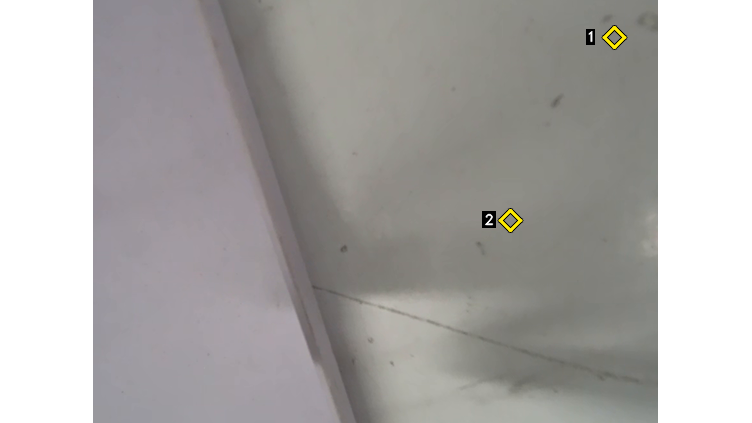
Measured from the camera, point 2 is 93 mm away.
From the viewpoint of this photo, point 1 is 76 mm away.
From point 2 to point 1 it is 35 mm.
